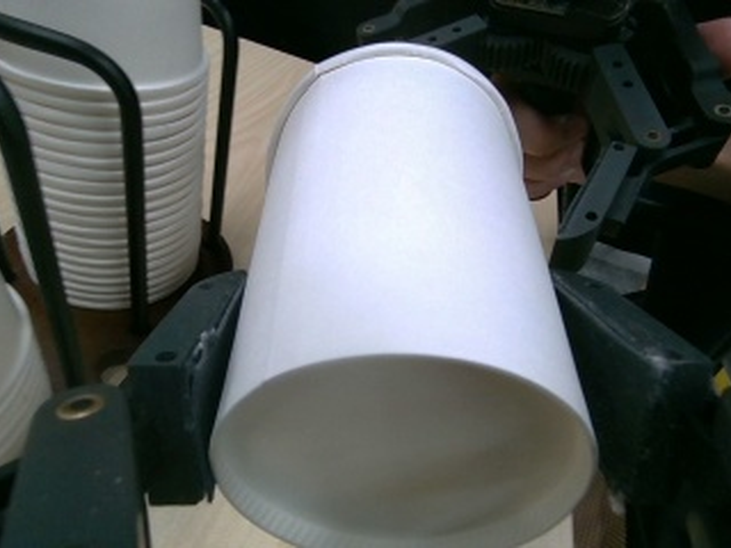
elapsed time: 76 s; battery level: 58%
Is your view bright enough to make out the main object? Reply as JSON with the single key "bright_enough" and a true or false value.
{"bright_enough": true}
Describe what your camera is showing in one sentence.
A white paper cup is held between two dark gripper fingers, with stacks of similar cups in a black wire holder on the left and another dark robotic gripper and part of a hand behind it.
How far away does the spot at pixel (28, 101) sit from the point where this was shot?
approx. 5.8 inches
Which is closest to the camera between the cup at (400, 284) and the spot at pixel (238, 167)?
the cup at (400, 284)
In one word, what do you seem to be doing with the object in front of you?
Holding
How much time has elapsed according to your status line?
76 seconds have elapsed.
Is the spot at pixel (163, 327) nearer to the point the photo was taken from than the spot at pixel (654, 199)? Answer yes or no.
yes
